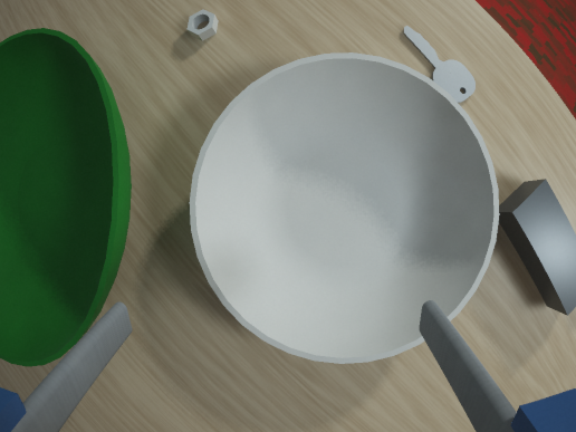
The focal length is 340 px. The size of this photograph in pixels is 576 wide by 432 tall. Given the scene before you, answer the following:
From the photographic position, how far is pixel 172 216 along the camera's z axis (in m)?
0.187

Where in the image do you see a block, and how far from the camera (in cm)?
(547,245), 14.4 cm

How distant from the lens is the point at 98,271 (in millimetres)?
175

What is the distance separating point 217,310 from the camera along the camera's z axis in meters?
0.185

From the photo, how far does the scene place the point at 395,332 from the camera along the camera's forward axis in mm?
151

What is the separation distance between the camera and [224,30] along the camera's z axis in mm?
182

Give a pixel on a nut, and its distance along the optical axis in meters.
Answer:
[200,19], 0.180 meters

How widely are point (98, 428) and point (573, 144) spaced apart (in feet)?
1.284

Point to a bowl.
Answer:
(343, 207)

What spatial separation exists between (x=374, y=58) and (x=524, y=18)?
3.294 ft

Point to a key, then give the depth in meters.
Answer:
(444, 70), 0.167 meters

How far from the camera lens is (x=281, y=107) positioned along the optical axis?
16.1 cm

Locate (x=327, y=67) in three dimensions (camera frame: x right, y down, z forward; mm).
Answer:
(18, -69, 148)

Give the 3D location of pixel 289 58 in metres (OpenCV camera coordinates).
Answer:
(0.000, -0.089, 0.179)

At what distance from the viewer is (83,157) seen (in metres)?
0.188

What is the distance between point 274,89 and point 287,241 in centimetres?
7.7

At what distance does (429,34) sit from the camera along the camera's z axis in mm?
170
